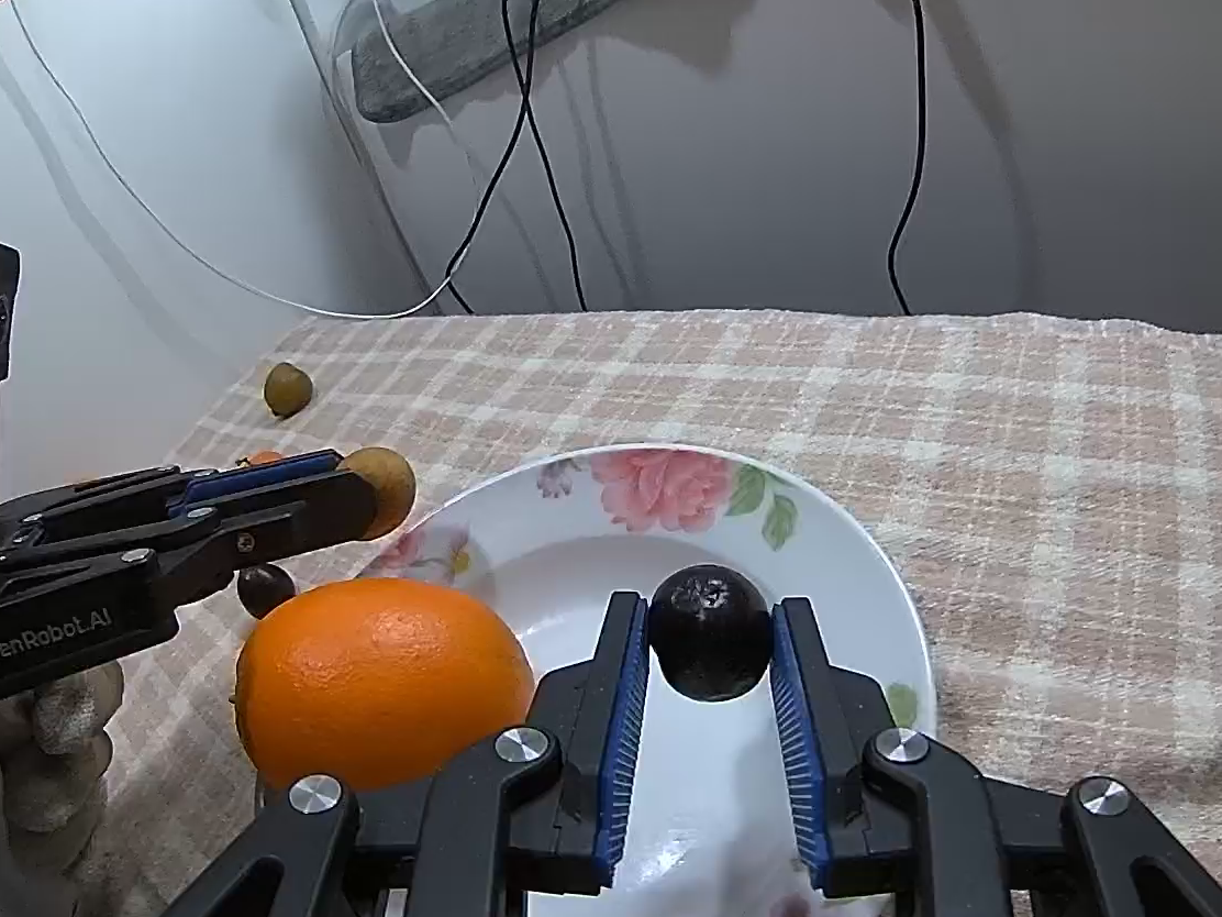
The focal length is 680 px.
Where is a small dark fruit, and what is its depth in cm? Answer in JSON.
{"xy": [709, 648], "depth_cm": 10.9}
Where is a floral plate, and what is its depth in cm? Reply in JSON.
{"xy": [808, 543], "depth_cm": 16.8}
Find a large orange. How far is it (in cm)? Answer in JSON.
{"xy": [385, 683], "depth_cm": 12.2}
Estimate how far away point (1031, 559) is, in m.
0.176
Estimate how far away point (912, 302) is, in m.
0.431
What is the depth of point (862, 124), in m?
0.363
